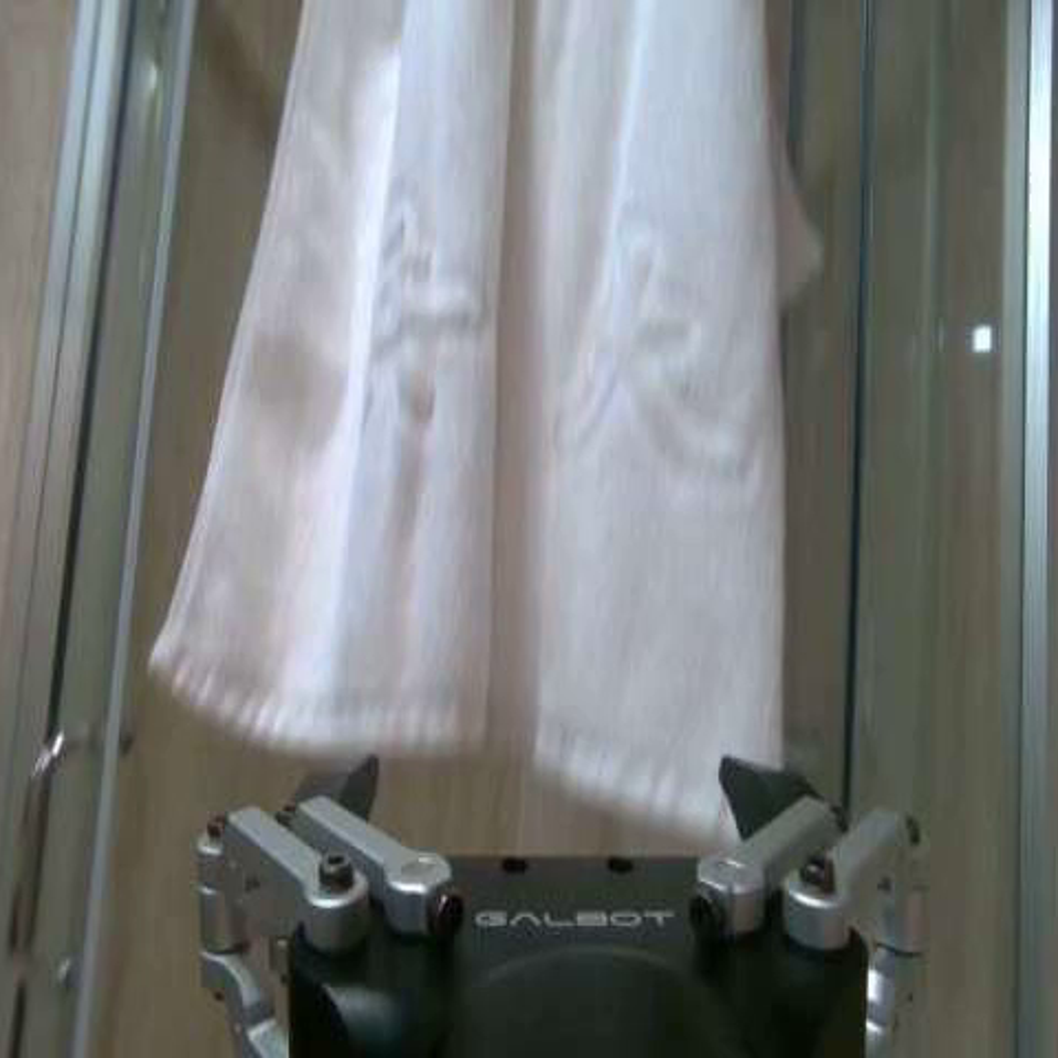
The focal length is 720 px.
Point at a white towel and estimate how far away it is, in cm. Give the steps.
Position in the image: (486, 397)
Opposite edges: (241, 310), (782, 435)
Size in pixels = sqrt((782 - 241)^2 + (435 - 310)^2) = 555 px
True size ≈ 26.9 cm
Depth = focal length * true size / size in pixels = 720 * 26.9 / 555 = 34.9 cm
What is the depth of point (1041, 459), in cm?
61.1
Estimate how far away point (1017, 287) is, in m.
0.627
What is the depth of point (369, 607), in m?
0.339
